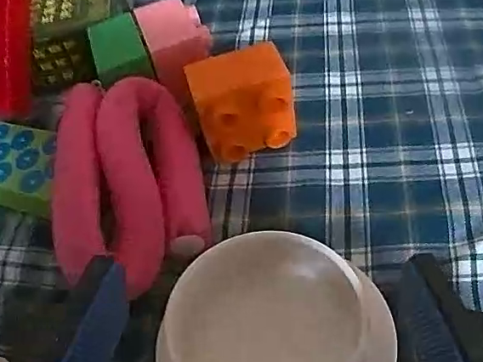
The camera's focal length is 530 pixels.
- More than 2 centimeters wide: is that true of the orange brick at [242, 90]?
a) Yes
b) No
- a)
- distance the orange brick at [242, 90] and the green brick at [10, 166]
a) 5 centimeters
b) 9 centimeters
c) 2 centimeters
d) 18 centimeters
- b)
